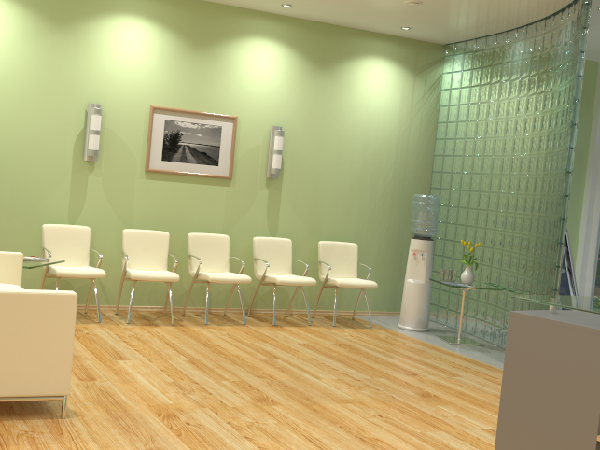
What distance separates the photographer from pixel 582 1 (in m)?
7.21

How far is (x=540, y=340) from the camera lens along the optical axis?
3136mm

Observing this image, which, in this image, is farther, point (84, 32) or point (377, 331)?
point (377, 331)

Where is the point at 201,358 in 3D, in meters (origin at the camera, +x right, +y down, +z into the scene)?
(-0.81, 1.09, 6.76)

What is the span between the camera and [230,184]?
9.08 m

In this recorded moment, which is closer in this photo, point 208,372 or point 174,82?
point 208,372

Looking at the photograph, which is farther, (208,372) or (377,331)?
(377,331)

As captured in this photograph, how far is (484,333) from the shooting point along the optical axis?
9.10 m

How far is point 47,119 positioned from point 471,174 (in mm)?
4730

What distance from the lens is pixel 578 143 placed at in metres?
11.4

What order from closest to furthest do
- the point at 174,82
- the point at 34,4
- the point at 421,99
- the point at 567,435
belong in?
the point at 567,435 → the point at 34,4 → the point at 174,82 → the point at 421,99

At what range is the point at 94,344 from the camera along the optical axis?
6.83 m

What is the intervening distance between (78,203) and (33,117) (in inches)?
38.5

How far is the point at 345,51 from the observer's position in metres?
9.62

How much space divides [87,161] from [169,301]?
174 centimetres

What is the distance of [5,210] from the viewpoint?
7.99 m

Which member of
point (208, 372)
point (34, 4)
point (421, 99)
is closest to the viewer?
point (208, 372)

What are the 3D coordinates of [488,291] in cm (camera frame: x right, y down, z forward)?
(202, 72, 909)

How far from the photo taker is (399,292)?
33.6 ft

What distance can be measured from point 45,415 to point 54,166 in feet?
12.9

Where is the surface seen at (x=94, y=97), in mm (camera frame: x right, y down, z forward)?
(-2090, -1298, 8307)

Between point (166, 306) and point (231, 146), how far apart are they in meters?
1.90

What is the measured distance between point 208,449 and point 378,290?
5.80m
